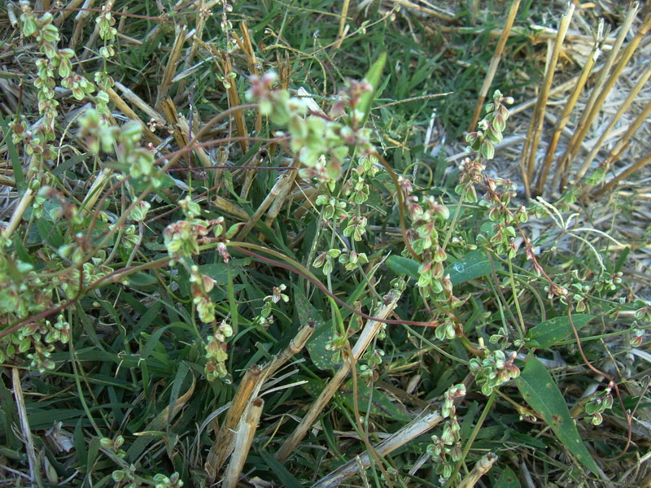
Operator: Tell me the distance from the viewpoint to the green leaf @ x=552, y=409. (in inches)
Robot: The green leaf @ x=552, y=409 appears at a camera distance of 12.2 in.
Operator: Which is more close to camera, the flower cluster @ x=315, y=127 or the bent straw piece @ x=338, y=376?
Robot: Out of the flower cluster @ x=315, y=127 and the bent straw piece @ x=338, y=376, closest to the camera is the flower cluster.
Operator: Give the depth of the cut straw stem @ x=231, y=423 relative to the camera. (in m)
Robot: The camera sees the cut straw stem @ x=231, y=423 at a depth of 0.313 m.
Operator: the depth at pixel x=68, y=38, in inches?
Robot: Pixel x=68, y=38 sits 16.9 in from the camera.
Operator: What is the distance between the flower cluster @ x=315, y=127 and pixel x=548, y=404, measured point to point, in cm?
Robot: The straight-line distance between the flower cluster @ x=315, y=127 and pixel x=548, y=404 is 14.4 cm.
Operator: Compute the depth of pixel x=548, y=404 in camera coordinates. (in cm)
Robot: The estimated depth of pixel x=548, y=404 from the camera is 31.1 cm.
